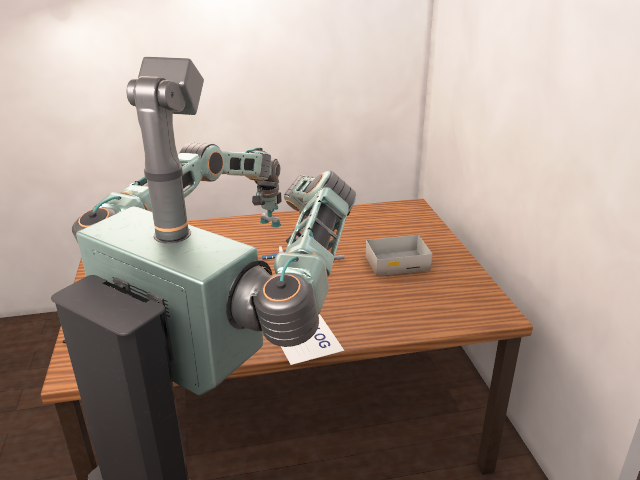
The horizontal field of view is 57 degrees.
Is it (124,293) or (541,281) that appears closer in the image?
(124,293)

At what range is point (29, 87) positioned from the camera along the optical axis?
2748 mm

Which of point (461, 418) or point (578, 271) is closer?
point (578, 271)

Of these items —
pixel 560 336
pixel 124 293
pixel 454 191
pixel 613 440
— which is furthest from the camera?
pixel 454 191

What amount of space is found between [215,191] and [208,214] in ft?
0.467

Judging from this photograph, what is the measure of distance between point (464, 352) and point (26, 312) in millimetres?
2400

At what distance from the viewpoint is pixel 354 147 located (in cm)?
322.2

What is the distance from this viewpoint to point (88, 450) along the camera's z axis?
1.880 metres

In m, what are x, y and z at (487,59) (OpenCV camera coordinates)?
(0.698, -0.752, 2.453)

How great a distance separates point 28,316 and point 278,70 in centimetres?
193.7

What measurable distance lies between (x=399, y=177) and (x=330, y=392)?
1300 mm

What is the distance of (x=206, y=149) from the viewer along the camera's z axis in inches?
58.24

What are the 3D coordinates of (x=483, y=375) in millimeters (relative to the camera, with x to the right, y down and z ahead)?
(780, 647, 2809)

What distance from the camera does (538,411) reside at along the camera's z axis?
7.668 feet

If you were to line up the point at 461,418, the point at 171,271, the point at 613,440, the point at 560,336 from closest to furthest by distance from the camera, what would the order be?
the point at 171,271, the point at 613,440, the point at 560,336, the point at 461,418

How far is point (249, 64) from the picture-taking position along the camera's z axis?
2.900 m

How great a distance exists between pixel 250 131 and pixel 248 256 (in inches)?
83.48

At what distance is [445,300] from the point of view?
2.104 metres

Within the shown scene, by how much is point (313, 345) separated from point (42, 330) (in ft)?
6.440

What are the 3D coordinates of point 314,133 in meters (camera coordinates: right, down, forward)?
(-0.029, -0.568, 3.137)

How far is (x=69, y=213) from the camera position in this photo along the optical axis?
3073 mm

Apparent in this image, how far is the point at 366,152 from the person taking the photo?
127.96 inches

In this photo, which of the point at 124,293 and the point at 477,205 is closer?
the point at 124,293
